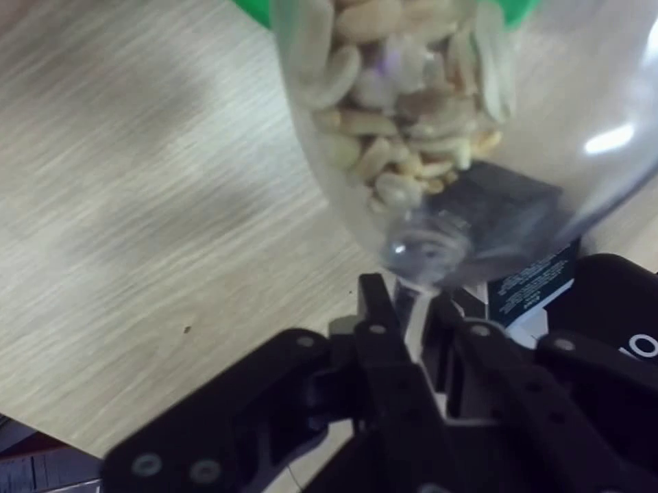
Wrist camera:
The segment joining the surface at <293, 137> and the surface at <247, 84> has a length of 3.4 centimeters.
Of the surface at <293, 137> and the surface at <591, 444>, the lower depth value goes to the surface at <591, 444>.
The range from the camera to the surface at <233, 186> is 22.7 centimeters.
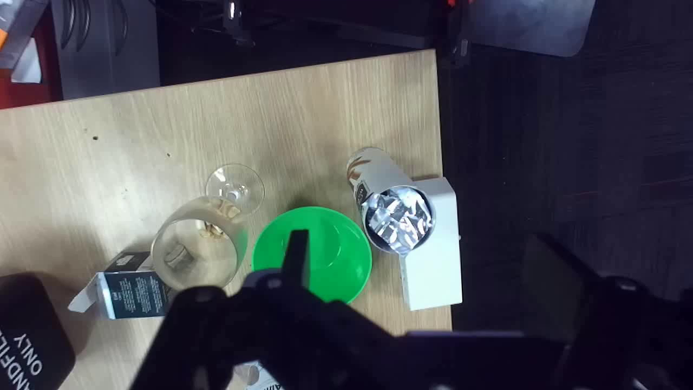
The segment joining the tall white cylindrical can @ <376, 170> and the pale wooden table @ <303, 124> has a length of 16.9 centimeters.
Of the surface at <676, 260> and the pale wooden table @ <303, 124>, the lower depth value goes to the pale wooden table @ <303, 124>.
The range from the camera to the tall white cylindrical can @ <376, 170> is 41.1 centimeters.
